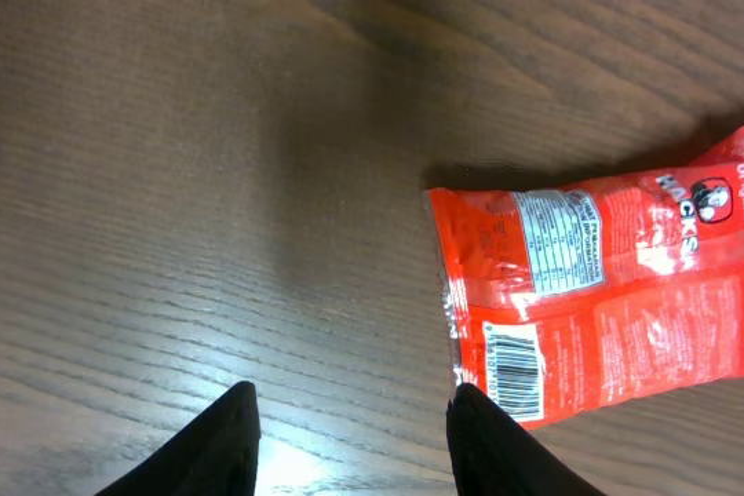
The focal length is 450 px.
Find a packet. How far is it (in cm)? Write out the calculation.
Position in the image: (612, 270)
Edge pixels: (608, 178), (650, 393)
Span in the image = sqrt((650 - 608)^2 + (393 - 178)^2) = 219 px
True span ≈ 9.2 cm
Distance from the camera = focal length * true span / span in the image = 450 * 9.2 / 219 = 18.9 cm
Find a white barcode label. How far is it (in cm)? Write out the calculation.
Position in the image: (514, 358)
Edge pixels: (486, 373), (542, 369)
Span in the image = sqrt((542 - 486)^2 + (373 - 369)^2) = 56 px
True span ≈ 2.2 cm
Distance from the camera = focal length * true span / span in the image = 450 * 2.2 / 56 = 17.7 cm
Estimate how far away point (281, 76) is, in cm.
18.5
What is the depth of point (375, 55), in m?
0.189
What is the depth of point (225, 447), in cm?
7.6
